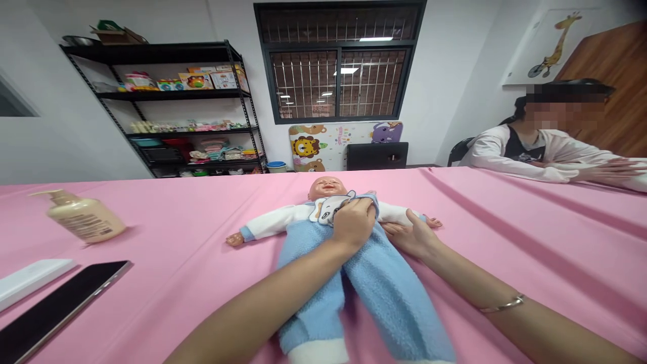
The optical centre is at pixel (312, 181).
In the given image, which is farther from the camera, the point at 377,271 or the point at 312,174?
the point at 312,174

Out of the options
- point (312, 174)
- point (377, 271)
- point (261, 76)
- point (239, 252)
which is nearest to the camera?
point (377, 271)

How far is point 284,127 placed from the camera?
2.113 metres

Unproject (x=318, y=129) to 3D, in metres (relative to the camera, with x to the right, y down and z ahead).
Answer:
(0.081, -0.915, 2.123)

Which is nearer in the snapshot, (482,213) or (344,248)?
(344,248)

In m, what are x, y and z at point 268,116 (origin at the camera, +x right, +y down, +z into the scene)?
(-0.571, -1.109, 2.072)

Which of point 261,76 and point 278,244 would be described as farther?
point 261,76

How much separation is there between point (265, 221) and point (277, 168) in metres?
1.902

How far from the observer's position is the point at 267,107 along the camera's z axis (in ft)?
6.552

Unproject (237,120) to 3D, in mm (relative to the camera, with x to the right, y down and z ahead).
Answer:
(-929, -1009, 2004)

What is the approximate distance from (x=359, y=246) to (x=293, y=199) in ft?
1.057

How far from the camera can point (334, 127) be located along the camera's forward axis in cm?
217.5

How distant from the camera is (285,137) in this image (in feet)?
7.108

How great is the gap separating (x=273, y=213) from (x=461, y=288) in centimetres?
35.3

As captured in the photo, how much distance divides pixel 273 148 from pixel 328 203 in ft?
7.015

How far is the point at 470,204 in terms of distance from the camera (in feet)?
1.529

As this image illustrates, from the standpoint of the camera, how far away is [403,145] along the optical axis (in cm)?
237.6

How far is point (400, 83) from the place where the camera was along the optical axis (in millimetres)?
1955

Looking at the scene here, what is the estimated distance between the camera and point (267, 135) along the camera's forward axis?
7.207ft

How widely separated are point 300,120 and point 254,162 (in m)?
0.983

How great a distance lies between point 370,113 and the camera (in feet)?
7.586

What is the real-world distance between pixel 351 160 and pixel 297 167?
0.800 metres

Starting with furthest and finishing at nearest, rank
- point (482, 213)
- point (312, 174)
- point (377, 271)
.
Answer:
1. point (312, 174)
2. point (482, 213)
3. point (377, 271)
